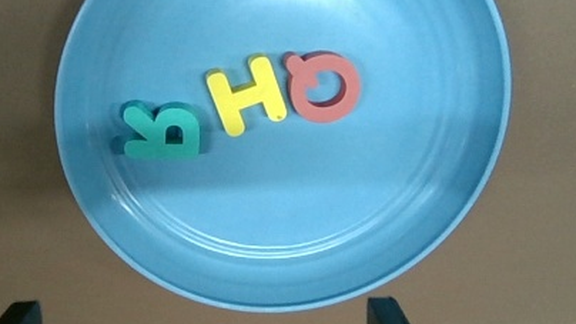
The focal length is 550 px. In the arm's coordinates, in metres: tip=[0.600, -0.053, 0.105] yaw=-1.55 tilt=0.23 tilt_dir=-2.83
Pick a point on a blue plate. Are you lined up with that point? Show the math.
Blue plate: pixel (432, 17)
Going straight down, the gripper lands at: (202, 159)
Offset right in the image ≈ 0.104 m
Offset up in the image ≈ 0.066 m
Image right, in the arm's axes = (cos(yaw), sin(yaw)) = (cos(-1.55), sin(-1.55)) = (0.021, -1.000)
Image up, in the arm's axes = (-sin(yaw), cos(yaw)) = (1.000, 0.021)
Move = offset right * image right + offset up * image up = 0.104 * (0.021, -1.000) + 0.066 * (1.000, 0.021) = (0.068, -0.103) m
Goal = tip + move = (0.600, -0.053) + (0.068, -0.103) = (0.668, -0.156) m
Distance to move = sqrt(0.068^2 + (-0.103)^2) = 0.123 m
Lined up (within 0.02 m)? 0.123 >= 0.02, so no
